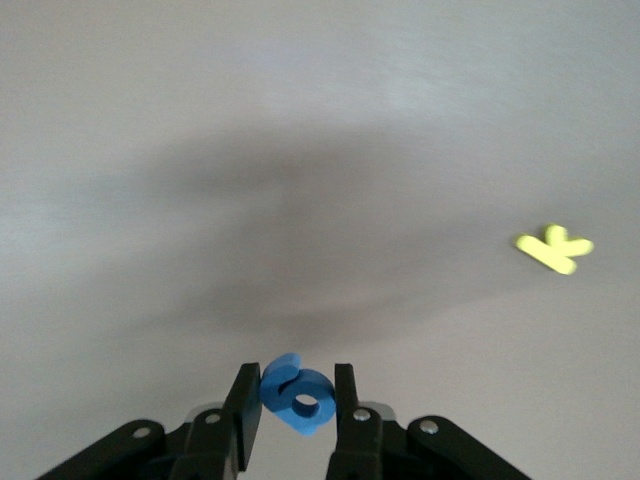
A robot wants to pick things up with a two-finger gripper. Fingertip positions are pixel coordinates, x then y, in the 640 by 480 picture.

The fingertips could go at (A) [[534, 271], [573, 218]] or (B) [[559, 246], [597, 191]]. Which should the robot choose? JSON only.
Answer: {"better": "A", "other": "finger_hits_object"}

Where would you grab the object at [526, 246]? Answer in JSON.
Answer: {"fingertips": [[524, 275], [574, 210]]}

